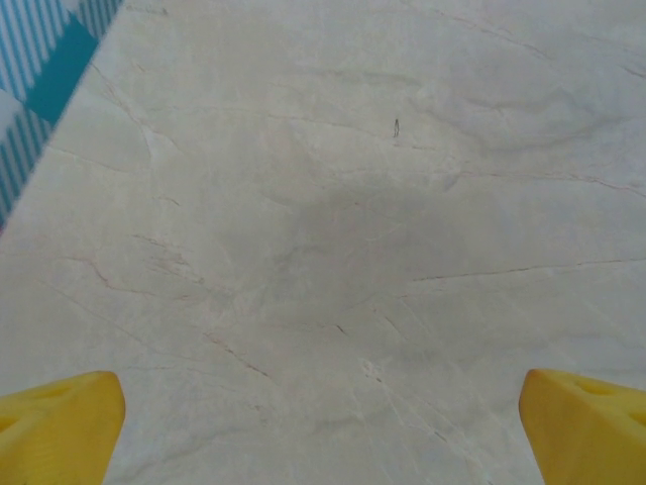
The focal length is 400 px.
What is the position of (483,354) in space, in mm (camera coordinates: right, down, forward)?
(70, 47, 167)

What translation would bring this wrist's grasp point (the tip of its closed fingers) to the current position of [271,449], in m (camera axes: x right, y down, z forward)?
(-0.021, 0.055, 0.080)

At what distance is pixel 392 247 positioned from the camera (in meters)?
0.190

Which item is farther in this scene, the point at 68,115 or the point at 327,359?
the point at 68,115

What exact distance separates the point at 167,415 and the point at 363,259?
120mm

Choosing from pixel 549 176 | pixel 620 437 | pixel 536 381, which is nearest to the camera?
pixel 620 437

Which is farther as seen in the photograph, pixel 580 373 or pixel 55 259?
pixel 55 259

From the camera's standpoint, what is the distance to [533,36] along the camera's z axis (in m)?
0.210

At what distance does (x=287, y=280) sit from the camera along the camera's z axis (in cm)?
19.6

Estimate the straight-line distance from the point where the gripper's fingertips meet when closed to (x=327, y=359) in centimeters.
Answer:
8.9

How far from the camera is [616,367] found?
0.155 m

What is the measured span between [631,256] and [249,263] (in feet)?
0.564

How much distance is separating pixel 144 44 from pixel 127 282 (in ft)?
0.560

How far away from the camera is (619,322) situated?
160 mm

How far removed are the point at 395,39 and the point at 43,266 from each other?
9.62 inches

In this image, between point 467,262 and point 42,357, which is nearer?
point 467,262

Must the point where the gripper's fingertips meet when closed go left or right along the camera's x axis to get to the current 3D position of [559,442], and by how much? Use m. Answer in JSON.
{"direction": "right", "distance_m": 0.049}

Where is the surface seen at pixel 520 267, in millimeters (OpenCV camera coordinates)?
(90, 10, 175)

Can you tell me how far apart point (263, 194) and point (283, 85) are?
2.81 inches

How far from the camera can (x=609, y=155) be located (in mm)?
182

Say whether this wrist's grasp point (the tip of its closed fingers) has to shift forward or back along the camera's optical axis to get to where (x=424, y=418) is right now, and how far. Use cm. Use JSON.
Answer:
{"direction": "forward", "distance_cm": 7.1}

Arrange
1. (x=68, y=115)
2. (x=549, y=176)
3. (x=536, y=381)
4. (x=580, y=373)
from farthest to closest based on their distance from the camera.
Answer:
1. (x=68, y=115)
2. (x=549, y=176)
3. (x=580, y=373)
4. (x=536, y=381)

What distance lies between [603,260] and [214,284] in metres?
0.179

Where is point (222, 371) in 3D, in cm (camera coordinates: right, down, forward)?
(-4.5, 6.1, 18.8)

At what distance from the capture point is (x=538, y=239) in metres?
0.177

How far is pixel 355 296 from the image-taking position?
7.33 inches

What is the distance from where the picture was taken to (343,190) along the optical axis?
0.672 feet
